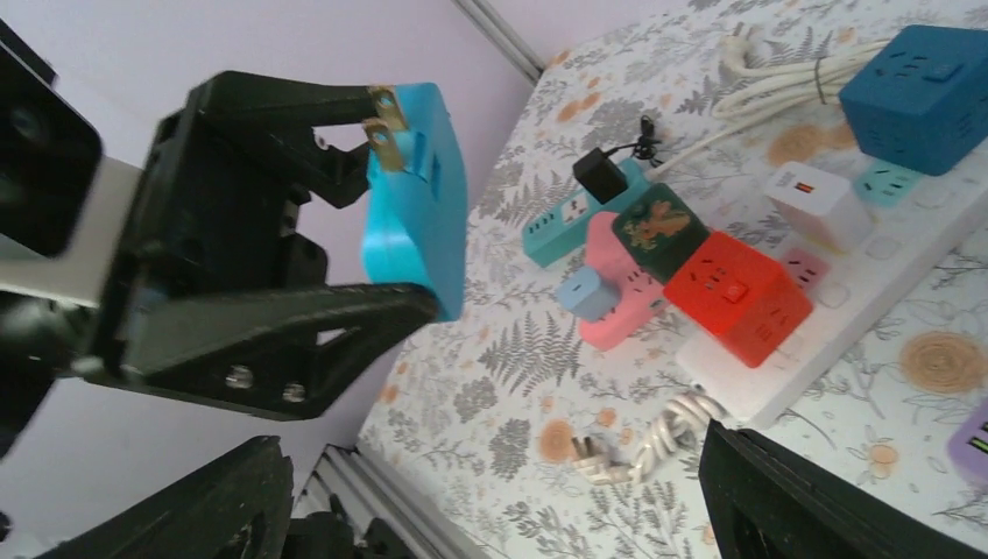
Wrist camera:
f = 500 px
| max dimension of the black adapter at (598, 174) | 5.4 cm |
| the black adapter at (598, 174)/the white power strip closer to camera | the white power strip |
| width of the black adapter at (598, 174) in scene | 3.8 cm |
